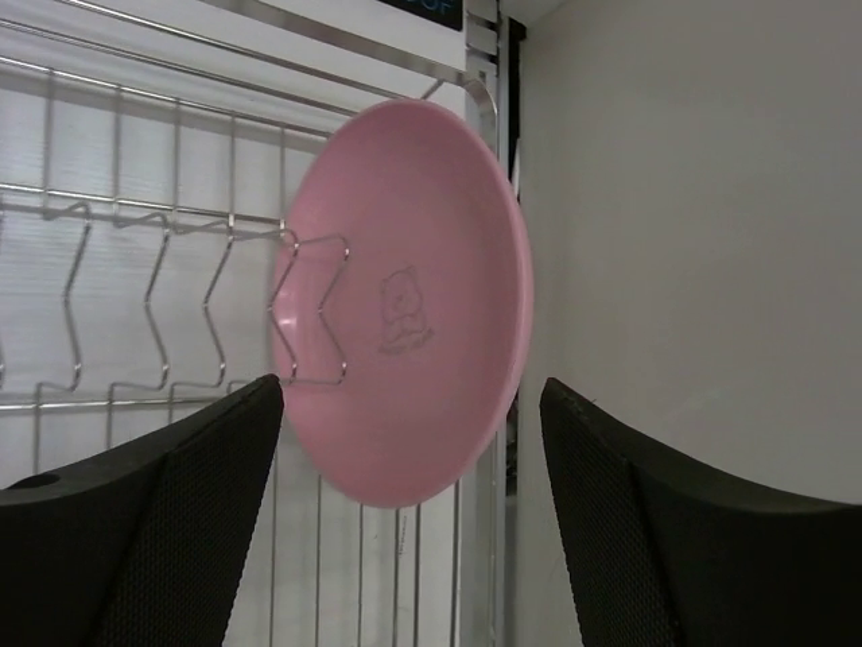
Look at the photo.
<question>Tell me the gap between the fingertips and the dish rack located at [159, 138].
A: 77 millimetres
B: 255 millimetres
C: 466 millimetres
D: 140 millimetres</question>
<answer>B</answer>
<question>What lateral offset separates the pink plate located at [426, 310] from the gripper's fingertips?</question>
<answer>right: 3 millimetres</answer>
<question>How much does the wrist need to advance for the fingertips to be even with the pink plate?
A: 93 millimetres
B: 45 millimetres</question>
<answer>A</answer>
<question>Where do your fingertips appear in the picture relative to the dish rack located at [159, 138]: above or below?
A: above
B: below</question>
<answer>B</answer>
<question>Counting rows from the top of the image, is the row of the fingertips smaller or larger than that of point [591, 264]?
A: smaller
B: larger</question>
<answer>B</answer>
